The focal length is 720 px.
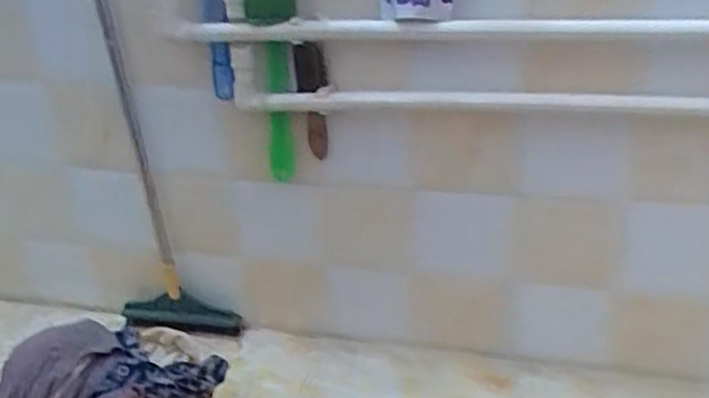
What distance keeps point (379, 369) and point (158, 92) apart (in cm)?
55.0

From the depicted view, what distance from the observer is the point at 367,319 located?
1189 millimetres

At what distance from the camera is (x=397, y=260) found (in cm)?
112.6

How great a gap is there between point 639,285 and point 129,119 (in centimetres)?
81.4

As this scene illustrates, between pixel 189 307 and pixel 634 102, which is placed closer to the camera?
pixel 634 102

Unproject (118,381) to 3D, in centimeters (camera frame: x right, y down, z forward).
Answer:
(-29.0, 22.4, 87.9)

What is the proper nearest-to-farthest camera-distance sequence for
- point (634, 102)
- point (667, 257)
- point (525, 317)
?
point (634, 102) < point (667, 257) < point (525, 317)

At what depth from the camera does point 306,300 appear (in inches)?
47.07

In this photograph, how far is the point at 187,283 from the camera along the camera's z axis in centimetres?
122.1

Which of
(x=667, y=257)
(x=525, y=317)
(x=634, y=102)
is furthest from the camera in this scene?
(x=525, y=317)

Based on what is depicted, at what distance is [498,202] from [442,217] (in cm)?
9.2

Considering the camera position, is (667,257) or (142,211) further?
(142,211)

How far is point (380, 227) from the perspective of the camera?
109.6 cm

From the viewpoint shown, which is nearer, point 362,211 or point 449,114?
point 449,114

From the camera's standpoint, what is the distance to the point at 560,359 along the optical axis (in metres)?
1.141

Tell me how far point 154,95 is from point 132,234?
0.850 feet

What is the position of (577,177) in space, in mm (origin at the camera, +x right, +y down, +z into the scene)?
(298, -28, 957)

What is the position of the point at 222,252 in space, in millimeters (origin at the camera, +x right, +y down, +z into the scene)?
(-219, 90, 1191)

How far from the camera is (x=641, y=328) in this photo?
1.099m

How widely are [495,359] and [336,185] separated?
0.386 meters

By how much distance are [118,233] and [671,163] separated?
2.825 feet

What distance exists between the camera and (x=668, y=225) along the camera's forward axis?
3.198 feet

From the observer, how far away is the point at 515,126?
93.9cm
